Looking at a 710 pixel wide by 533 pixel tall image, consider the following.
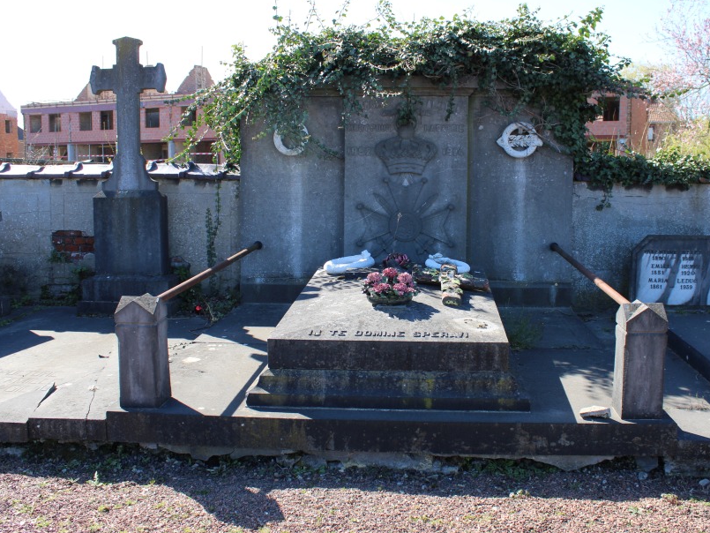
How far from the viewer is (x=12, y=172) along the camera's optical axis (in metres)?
7.46

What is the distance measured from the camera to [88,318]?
6.60 metres

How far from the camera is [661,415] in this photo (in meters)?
3.53

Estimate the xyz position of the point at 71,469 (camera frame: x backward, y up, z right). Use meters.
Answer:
(-3.75, -1.17, -1.64)

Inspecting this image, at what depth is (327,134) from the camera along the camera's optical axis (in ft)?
21.8

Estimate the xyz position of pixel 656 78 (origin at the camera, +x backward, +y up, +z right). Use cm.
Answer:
(-1069, 322, 516)

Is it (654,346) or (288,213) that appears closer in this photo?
(654,346)

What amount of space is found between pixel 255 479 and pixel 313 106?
13.6 ft

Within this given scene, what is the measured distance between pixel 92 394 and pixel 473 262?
12.6 ft

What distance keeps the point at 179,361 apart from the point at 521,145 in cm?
391

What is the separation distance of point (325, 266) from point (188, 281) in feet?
5.34

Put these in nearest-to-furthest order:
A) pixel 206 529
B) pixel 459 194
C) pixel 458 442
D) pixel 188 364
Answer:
pixel 206 529 → pixel 458 442 → pixel 188 364 → pixel 459 194

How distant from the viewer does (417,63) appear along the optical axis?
604 cm

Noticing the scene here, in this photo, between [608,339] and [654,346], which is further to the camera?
[608,339]

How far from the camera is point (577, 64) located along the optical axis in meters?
6.10

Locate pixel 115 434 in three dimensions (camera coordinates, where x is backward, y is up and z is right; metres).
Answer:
(-3.80, -0.99, -1.40)

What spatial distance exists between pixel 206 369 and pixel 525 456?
7.50ft

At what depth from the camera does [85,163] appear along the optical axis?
316 inches

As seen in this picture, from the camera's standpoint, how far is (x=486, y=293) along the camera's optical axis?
5.09 m

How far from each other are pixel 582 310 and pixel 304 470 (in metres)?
4.00

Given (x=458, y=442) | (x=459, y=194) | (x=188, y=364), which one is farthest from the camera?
(x=459, y=194)

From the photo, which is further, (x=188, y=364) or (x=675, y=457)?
(x=188, y=364)

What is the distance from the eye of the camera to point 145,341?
3.68 meters
